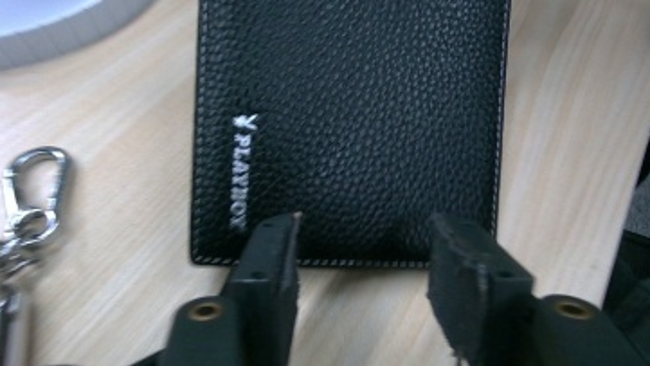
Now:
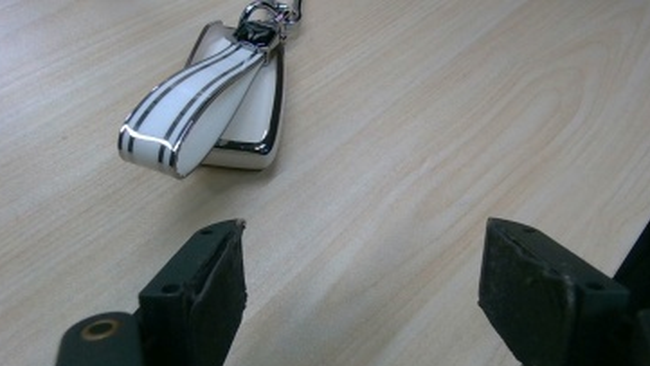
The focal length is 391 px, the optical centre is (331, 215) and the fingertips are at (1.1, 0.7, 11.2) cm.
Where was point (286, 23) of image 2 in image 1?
[30, 242]
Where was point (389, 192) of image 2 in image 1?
out of view
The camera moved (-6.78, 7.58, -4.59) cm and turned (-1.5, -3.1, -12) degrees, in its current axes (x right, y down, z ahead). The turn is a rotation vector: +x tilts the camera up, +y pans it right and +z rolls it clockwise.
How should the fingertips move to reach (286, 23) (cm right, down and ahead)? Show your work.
Match in image 1: (30, 242)
Lens distortion: small
With the camera's turn undone = (30, 242) rotated by (1.5, 3.1, 12) degrees = (64, 172)
Shift in x = 64 − 286 = -222 px
Pixels from centre = 64 − 331 = -267 px
Depth = (focal length × move right − pixels from centre × move ahead) / shift = (391 × (-6.78) − (-267) × (-4.59)) / (-222) = (-2650.98 − 1225.53) / (-222) = -3876.51 / (-222) = 17.5 cm
Right of the camera = (x − centre x) × depth / focal length = (286 − 331) × 17.5 / 391 = -2.0 cm
Down from the camera = (y − centre y) × depth / focal length = (23 − 215) × 17.5 / 391 = -8.6 cm
Offset = (right, down, depth) − fingertips = (-2.0, -8.6, 17.5) − (1.1, 0.7, 11.2) = (-3.1, -9.3, 6.3) cm
Between the fingers? no
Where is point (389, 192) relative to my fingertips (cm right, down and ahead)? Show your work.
Match in image 1: out of view, so can't triangulate
Depth ≈ 15.1 cm
Right of the camera = (x − centre x) × depth / focal length = (389 − 331) × 15.1 / 391 = 2.2 cm
Down from the camera = (y − centre y) × depth / focal length = (192 − 215) × 15.1 / 391 = -0.9 cm
Offset = (right, down, depth) − fingertips = (2.2, -0.9, 15.1) − (1.1, 0.7, 11.2) = (1.1, -1.6, 3.9) cm
Between the fingers? no
